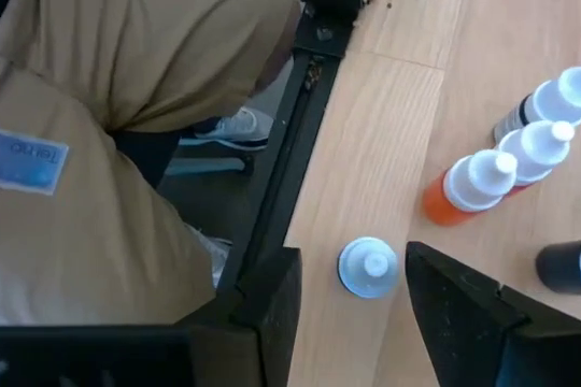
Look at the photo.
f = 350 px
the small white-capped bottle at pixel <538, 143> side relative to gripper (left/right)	Right.
